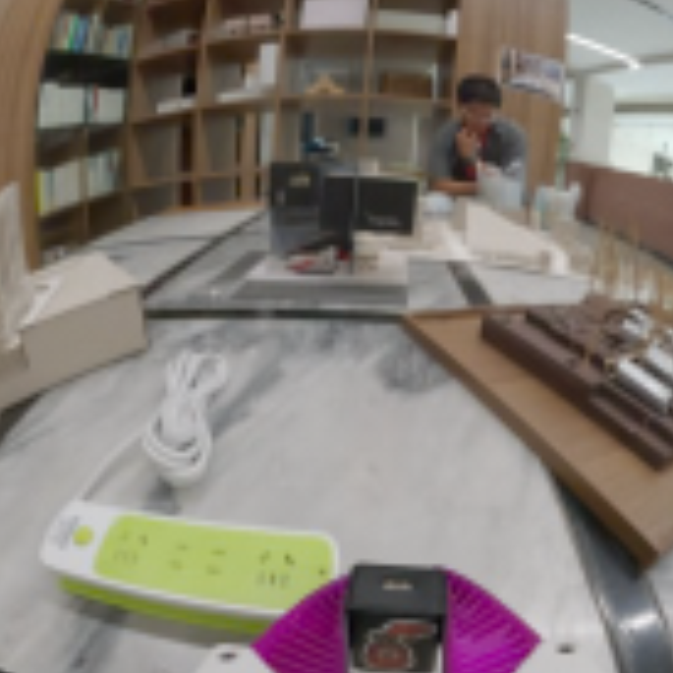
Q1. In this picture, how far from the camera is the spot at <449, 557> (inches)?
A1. 9.6 inches

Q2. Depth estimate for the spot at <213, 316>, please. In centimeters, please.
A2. 61.7 centimeters

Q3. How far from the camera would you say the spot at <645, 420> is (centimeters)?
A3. 33.2 centimeters

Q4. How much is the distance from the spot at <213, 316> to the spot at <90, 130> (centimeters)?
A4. 257.3 centimeters

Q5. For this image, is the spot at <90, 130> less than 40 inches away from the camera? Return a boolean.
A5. False

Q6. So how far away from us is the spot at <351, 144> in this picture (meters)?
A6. 6.571 meters

